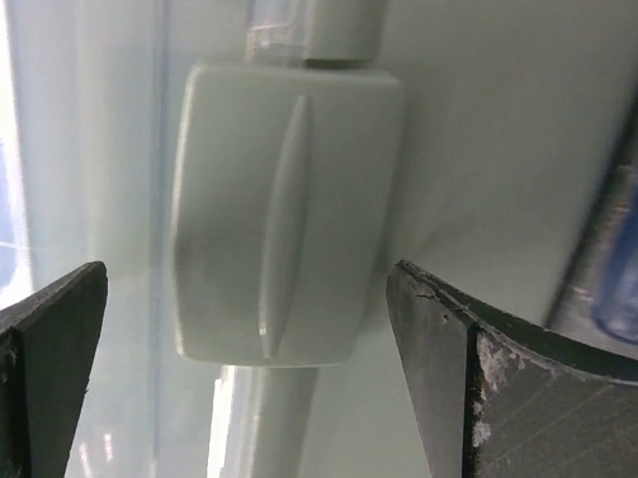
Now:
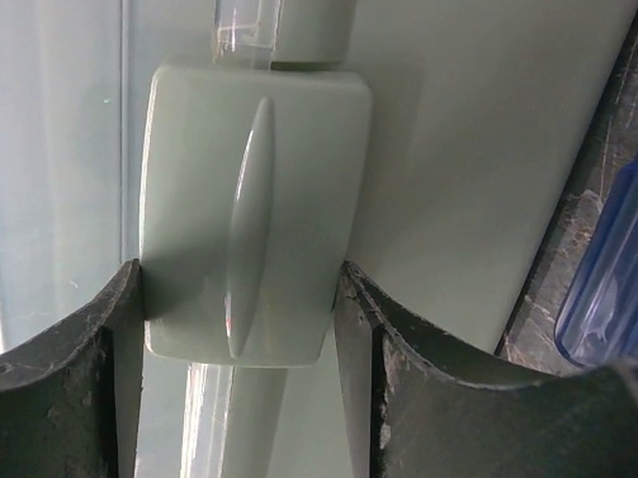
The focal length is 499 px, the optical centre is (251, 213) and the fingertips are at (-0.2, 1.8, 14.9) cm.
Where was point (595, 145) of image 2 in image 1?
out of view
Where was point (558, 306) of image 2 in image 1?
[595, 284]
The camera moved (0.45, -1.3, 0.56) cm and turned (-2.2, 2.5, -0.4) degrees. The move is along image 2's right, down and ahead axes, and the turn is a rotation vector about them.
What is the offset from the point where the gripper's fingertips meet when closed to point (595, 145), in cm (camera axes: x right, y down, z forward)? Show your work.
Match in image 1: out of view, so can't triangulate
Estimated depth ≈ 15.4 cm
Right of the camera ≈ 10.8 cm
Down from the camera ≈ -2.1 cm
From the fingertips = (right, down, depth) - fingertips = (10.8, -2.1, 15.4) - (-0.2, 1.8, 14.9) = (11.0, -3.9, 0.5) cm
Between the fingers? no
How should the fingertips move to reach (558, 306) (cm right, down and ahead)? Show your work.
Match in image 1: (595, 284)
Lens distortion: small
With the camera's turn undone = (595, 284) rotated by (2.2, -2.5, 0.4) degrees = (562, 265)
Shift in y = 265 - 306 = -41 px
Pixels from centre = 265 - 213 = 52 px
Depth = (focal length · move down - pixels from centre · move ahead) / shift = (499 · (-1.3) - 52 · 0.56) / (-41) = (-648.7 - 29.12) / (-41) = -677.82 / (-41) = 16.5 cm
Right of the camera ≈ 10.3 cm
Down from the camera ≈ 3.1 cm
From the fingertips = (right, down, depth) - fingertips = (10.3, 3.1, 16.5) - (-0.2, 1.8, 14.9) = (10.5, 1.3, 1.6) cm
Between the fingers? no
